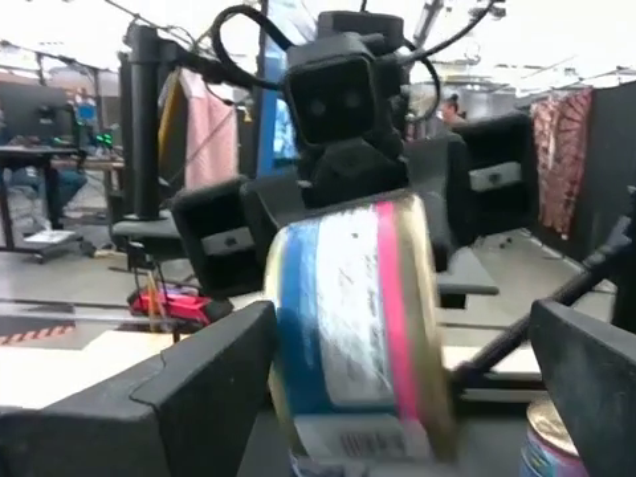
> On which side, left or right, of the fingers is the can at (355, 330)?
left
